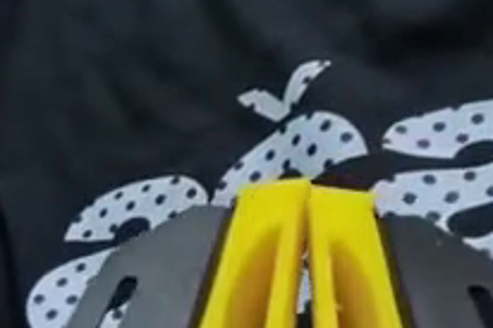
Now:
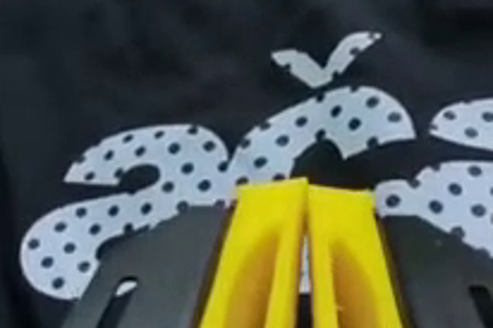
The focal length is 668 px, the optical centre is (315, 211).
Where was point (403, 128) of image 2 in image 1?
[355, 146]
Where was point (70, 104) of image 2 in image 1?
[64, 170]
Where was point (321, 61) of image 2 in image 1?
[280, 95]
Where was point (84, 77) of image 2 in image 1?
[74, 144]
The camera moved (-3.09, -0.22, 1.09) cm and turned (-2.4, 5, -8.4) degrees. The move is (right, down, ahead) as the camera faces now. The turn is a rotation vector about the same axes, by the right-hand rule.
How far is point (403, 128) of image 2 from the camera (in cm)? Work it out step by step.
Match in image 1: (355, 146)
Lens distortion: small
Corrected for the turn = (355, 146) rotated by (2.4, -5, 8.4) degrees = (308, 120)
Disparity in x = 308 - 403 = -95 px
Pixels from centre = 308 - 315 = -7 px
Depth = (focal length · move right - pixels from centre · move ahead) / disparity = (668 · (-3.09) - (-7) · 1.09) / (-95) = (-2064.12 - (-7.63)) / (-95) = -2056.49 / (-95) = 21.6 cm
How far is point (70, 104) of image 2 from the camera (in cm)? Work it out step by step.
Match in image 1: (64, 170)
Lens distortion: too large to triangulate
Estimated depth ≈ 26.0 cm
